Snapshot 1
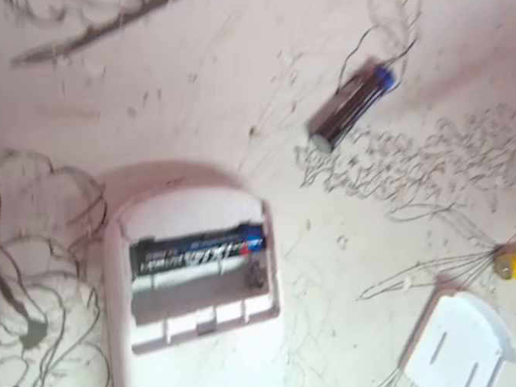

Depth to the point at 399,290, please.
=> In this image, the depth of the point at 399,290 is roughly 222 millimetres.
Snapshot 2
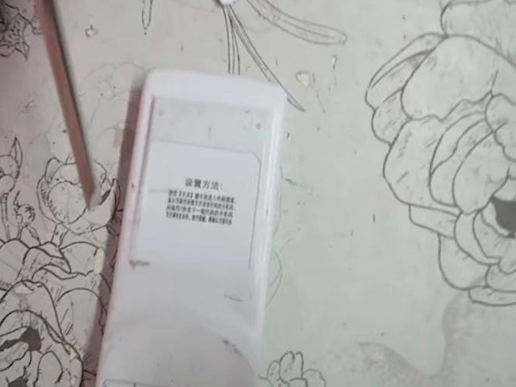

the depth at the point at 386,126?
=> The point at 386,126 sits 210 millimetres from the camera.
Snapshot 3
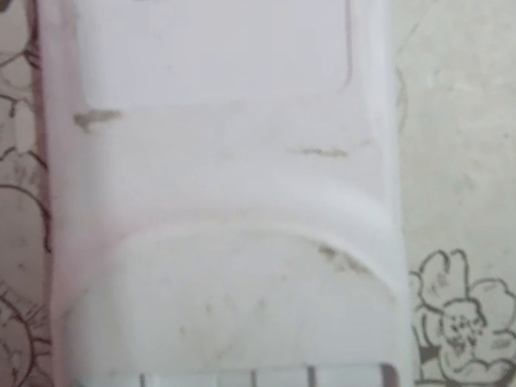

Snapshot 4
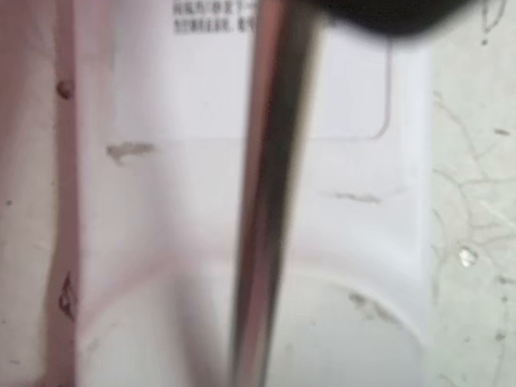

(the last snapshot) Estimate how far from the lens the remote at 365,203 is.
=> The depth at the remote at 365,203 is 78 millimetres.
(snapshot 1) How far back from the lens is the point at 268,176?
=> Relative to the camera, the point at 268,176 sits at a depth of 193 millimetres.
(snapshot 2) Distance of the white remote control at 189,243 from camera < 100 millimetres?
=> Nope
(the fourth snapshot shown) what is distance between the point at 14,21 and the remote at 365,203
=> The estimated distance from the remote at 365,203 to the point at 14,21 is 68 millimetres.
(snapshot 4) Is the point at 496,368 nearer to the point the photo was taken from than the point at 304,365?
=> Nope
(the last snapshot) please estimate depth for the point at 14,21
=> The camera is separated from the point at 14,21 by 90 millimetres.
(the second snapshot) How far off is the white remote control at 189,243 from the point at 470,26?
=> The distance from the point at 470,26 to the white remote control at 189,243 is 143 millimetres.
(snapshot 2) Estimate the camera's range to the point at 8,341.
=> Along the camera's viewing axis, the point at 8,341 is 199 millimetres out.
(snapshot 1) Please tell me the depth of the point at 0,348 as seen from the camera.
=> Seen from the camera, the point at 0,348 lies at a depth of 155 millimetres.
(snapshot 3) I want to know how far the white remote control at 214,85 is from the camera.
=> The distance between the camera and the white remote control at 214,85 comes out to 76 millimetres.
